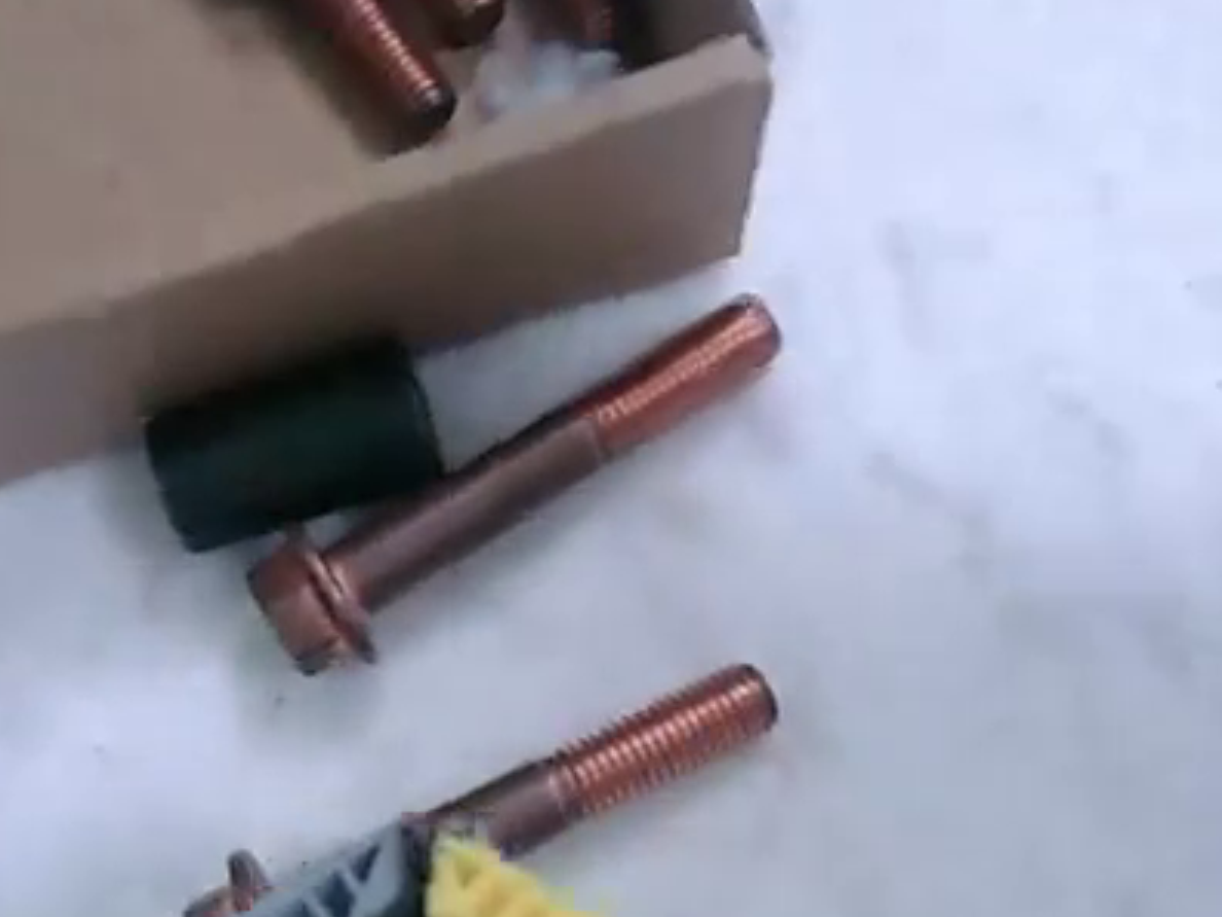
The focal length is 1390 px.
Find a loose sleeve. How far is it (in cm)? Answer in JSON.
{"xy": [291, 446], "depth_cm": 20.9}
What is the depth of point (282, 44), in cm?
23.2
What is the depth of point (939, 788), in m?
0.221
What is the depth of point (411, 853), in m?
0.133
